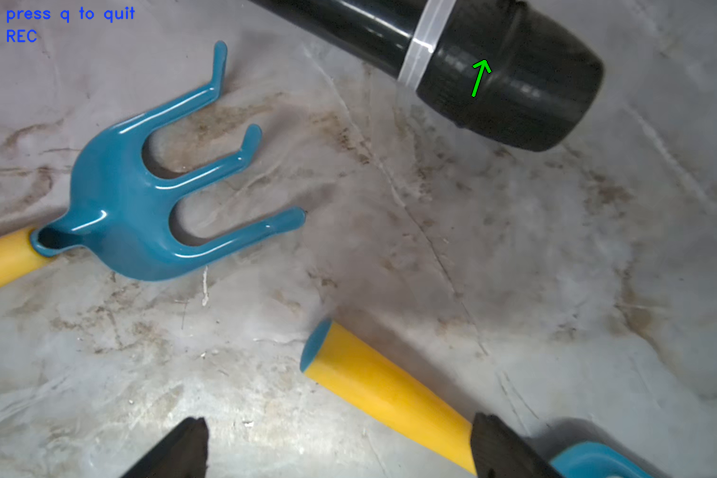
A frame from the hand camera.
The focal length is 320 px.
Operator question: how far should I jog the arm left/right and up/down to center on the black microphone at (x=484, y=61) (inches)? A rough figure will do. Right: 2 in, then up: 4 in.
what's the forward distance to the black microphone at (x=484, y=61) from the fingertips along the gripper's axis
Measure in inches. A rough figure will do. 3 in.
